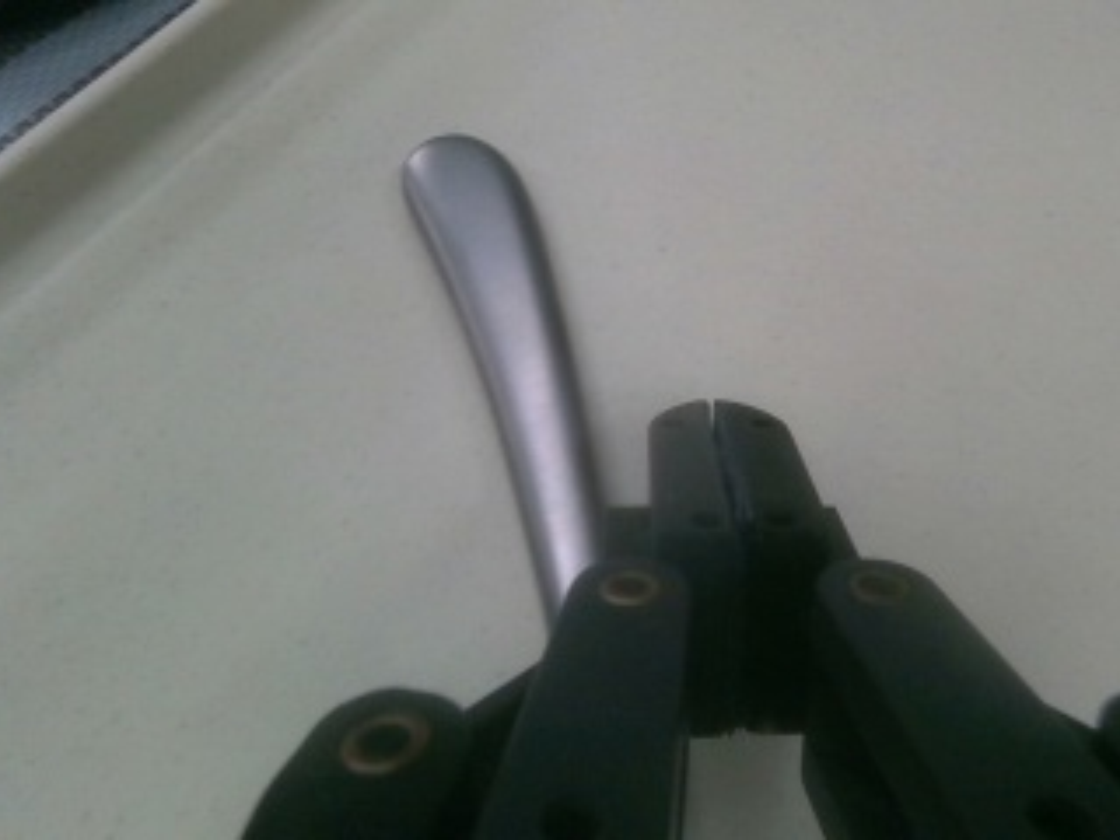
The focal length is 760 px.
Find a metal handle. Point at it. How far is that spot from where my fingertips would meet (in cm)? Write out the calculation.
Where the fingertips would meet: at (702, 470), depth ≈ 11.4 cm
Metal handle: at (509, 330), depth ≈ 11.8 cm
Ahead = object depth − fingertip depth = 11.8 − 11.4 = 0.4 cm
Right of the fingertips ≈ -2.9 cm
Down from the fingertips ≈ -2.1 cm
Straight-line distance = √(ahead² + right² + down²) = √(0.4² + (-2.9)² + (-2.1)²) = 3.6 cm
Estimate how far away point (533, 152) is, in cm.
13.0
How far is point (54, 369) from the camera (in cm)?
11.1
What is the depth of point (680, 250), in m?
0.128
